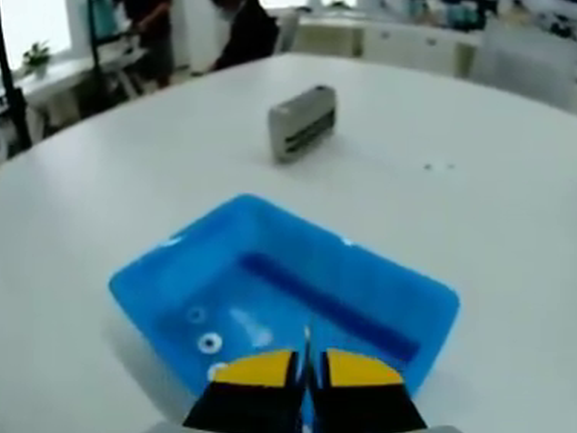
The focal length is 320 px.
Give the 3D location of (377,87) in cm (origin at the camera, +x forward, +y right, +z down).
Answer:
(64.2, 19.2, -27.8)

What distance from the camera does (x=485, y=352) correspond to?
0.172 metres

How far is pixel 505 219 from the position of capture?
275mm

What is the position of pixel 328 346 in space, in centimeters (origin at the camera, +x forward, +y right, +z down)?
(19.2, 2.4, 8.3)

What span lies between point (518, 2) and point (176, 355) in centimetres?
584.2

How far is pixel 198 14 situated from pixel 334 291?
4138 millimetres

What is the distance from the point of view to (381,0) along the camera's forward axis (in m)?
5.049

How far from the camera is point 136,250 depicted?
273 millimetres

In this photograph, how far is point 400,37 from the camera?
7.149ft

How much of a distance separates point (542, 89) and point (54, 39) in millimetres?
4564

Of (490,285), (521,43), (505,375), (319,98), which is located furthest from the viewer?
(521,43)

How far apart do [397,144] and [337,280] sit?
0.276 m

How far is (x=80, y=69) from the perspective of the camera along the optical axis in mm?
1545

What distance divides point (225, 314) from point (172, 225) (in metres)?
0.123

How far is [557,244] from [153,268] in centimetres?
35.5

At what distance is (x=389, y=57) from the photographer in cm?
231.8

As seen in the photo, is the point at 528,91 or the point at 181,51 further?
the point at 181,51

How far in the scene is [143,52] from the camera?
6.116 feet

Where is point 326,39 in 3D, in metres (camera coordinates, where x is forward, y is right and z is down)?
(2.973, 0.383, -1.839)

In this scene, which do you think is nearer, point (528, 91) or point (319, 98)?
point (319, 98)

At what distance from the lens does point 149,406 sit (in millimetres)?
160

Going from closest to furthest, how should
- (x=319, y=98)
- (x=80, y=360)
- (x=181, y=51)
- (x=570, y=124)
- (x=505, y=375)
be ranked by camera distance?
(x=505, y=375) → (x=80, y=360) → (x=319, y=98) → (x=570, y=124) → (x=181, y=51)
